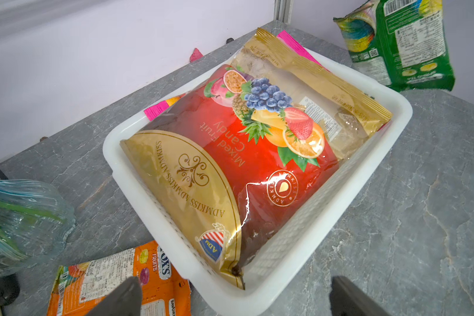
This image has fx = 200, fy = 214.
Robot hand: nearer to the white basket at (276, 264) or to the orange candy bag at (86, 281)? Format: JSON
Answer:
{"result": "white basket"}
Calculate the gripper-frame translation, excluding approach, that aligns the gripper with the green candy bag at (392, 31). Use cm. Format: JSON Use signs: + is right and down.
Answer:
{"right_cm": 20.2, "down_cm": -12.6}
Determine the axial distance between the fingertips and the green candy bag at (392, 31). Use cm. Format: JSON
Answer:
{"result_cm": 23.7}
